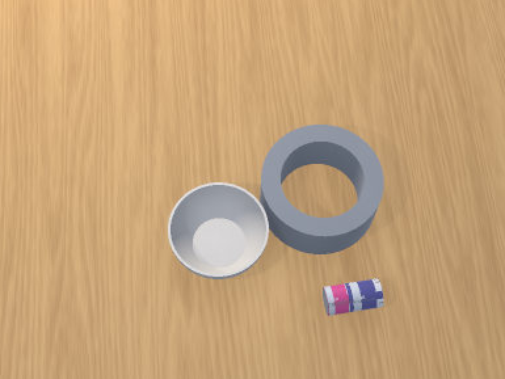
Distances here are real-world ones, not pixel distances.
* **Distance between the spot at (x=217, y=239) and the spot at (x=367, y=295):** 149 mm
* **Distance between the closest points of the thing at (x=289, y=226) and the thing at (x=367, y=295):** 35 mm
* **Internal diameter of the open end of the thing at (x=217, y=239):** 85 mm
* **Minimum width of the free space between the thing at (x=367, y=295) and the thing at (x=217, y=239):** 63 mm
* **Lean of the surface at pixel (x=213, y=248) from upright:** 90 degrees
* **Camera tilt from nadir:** 24 degrees
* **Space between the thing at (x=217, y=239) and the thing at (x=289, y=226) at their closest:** 4 mm
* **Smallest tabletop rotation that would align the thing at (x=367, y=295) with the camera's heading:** 78 degrees
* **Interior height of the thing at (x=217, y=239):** 37 mm
